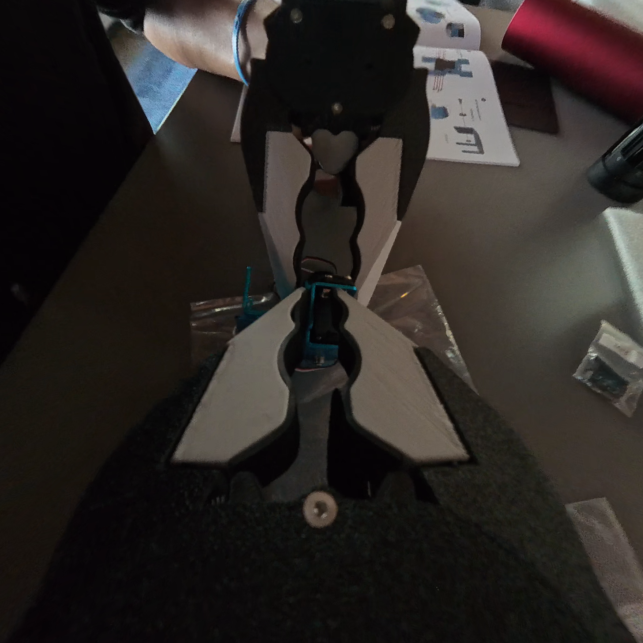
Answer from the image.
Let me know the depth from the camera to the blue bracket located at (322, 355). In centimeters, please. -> 16.2 cm
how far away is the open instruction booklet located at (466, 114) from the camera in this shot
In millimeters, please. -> 323 mm
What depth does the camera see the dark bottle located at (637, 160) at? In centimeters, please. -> 25.8 cm
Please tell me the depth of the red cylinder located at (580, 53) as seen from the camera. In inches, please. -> 12.8 in
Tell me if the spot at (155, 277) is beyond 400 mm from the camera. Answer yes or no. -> no
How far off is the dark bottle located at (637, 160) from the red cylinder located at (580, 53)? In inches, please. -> 6.7 in
